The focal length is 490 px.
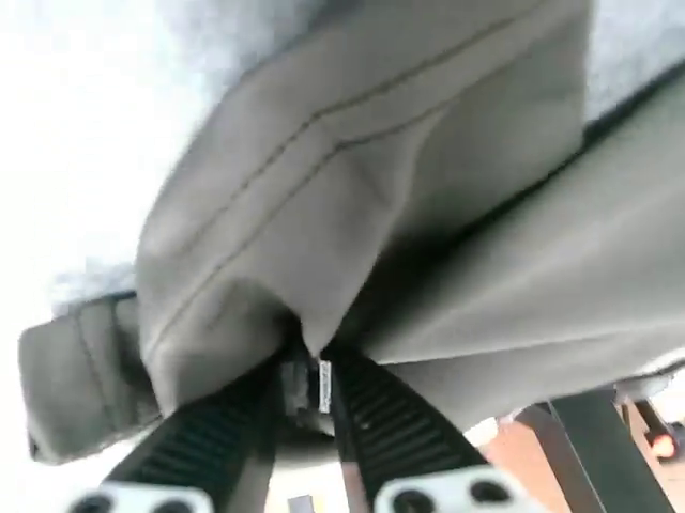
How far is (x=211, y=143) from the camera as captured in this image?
0.09 m

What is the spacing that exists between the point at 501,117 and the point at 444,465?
0.07 m

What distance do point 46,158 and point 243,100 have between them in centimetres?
3.5

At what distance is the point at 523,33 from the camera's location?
0.08m

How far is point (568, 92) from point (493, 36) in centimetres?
2.6

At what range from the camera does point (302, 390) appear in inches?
4.78

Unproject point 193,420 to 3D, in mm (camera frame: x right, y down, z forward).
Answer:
(-26, 32, 93)

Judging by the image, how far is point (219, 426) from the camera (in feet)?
0.30

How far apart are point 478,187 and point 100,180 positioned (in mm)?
76

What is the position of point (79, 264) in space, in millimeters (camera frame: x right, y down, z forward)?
(-54, 2, 106)

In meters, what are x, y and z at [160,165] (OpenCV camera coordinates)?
(-0.031, -0.016, 0.088)

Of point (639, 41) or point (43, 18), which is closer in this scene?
point (43, 18)

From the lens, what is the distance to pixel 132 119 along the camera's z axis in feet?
0.26

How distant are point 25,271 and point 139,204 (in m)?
0.03

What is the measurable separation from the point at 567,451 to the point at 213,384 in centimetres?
21.6

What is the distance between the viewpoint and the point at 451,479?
0.08 metres

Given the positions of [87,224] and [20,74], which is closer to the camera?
[20,74]

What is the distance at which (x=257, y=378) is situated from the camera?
10.7cm

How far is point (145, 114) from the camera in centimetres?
7.9

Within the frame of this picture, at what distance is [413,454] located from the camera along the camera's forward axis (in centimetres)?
8.4
